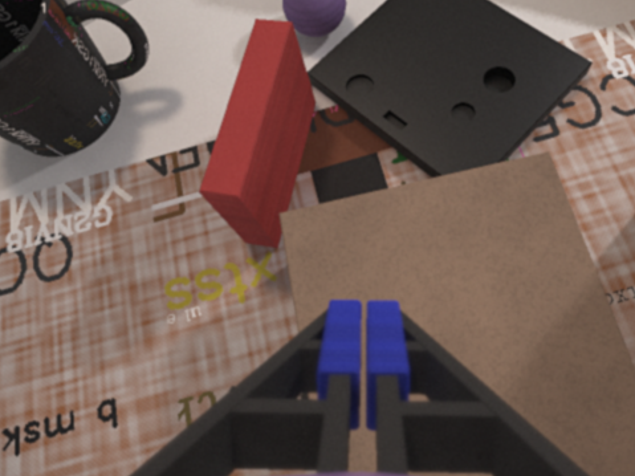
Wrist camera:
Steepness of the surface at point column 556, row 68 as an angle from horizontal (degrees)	0
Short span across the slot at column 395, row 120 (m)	0.006
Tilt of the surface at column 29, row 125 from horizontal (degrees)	84
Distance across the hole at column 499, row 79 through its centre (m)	0.018
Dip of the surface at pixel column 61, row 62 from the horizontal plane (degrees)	86
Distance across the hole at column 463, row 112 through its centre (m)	0.014
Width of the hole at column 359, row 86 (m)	0.017
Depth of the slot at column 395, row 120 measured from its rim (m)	0.005
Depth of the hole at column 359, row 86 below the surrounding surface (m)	0.003
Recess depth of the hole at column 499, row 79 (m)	0.009
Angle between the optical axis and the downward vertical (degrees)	22
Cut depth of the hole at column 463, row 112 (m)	0.004
